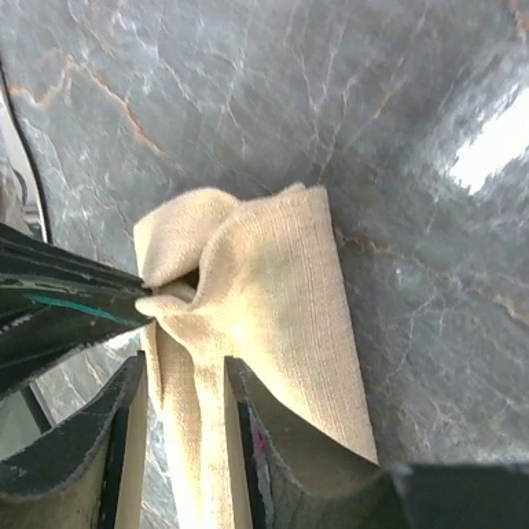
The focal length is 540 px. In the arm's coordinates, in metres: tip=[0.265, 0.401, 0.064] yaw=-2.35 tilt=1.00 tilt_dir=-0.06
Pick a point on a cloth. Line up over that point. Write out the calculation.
Cloth: at (267, 304)
Where the gripper would land: (243, 352)
Gap right in the picture: about 0.009 m
Gap up in the picture: about 0.016 m
Picture right, in the arm's axes = (cos(yaw), sin(yaw)) = (cos(-2.35), sin(-2.35)) = (-0.703, -0.711)
Picture up, in the arm's axes = (-sin(yaw), cos(yaw)) = (0.711, -0.703)
Move = gap right * picture right + gap up * picture up = 0.009 * (-0.703, -0.711) + 0.016 * (0.711, -0.703) = (0.005, -0.018) m
Target = tip + move = (0.265, 0.401) + (0.005, -0.018) = (0.270, 0.383) m
Length of the move = sqrt(0.005^2 + (-0.018)^2) = 0.019 m
Lined up before the move (within 0.02 m)? 0.019 < 0.02, so yes
